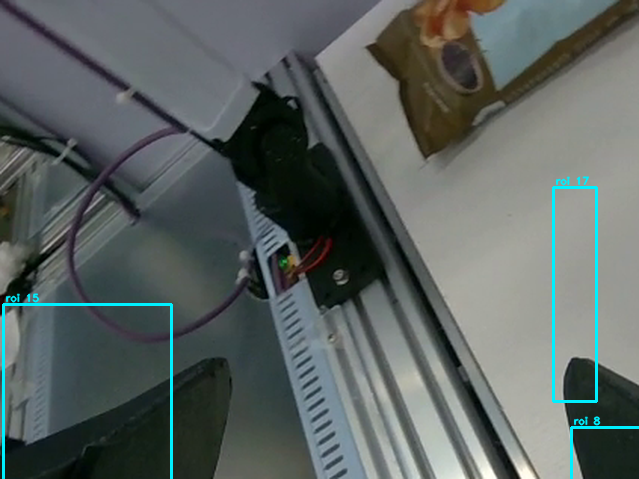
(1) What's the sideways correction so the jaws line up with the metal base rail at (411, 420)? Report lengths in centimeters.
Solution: 0.9 centimeters to the right
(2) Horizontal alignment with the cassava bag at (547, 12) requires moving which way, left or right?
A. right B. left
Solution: A.
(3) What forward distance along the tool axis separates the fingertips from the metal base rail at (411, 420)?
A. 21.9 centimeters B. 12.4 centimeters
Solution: B.
